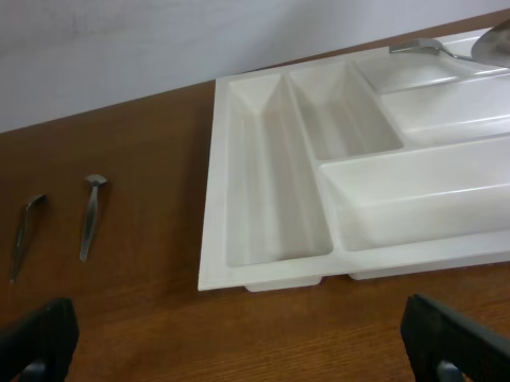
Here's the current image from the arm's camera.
Q: To start with the rightmost of the two items in the image, which should the arm pick up, the metal spoon near (96, 179) or the fork near (414, 44)?
A: the fork
Q: If the metal spoon near (96, 179) slides left in the image, does the sideways gap between it and the fork near (414, 44) get smaller?
A: no
